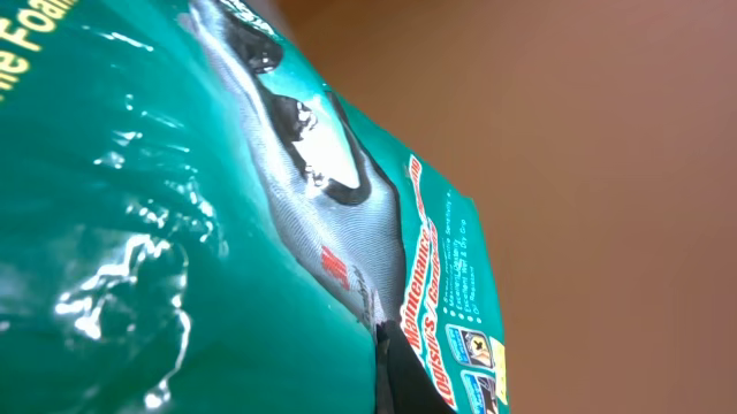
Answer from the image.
Tell me how far into the scene point (484, 56) sits, measured from the camera. Tell me briefly.
The camera is 51.8cm from point (484, 56).
Distance, point (422, 115) to point (700, 48)? Tell me briefly.
Estimated: 32.8cm.
How far off is point (529, 204) from whoever took this picture? Tell me briefly.
I'd say 50.4cm.
Find the depth of point (423, 29). Tell me briefly.
Approximately 54.9cm.
Which has the larger depth value, point (700, 48) or point (408, 105)? Tell me briefly.
Point (408, 105), I'd say.
how far away is point (399, 349) from the camera in this shot
Tell me briefly.
Close to 7.6cm.
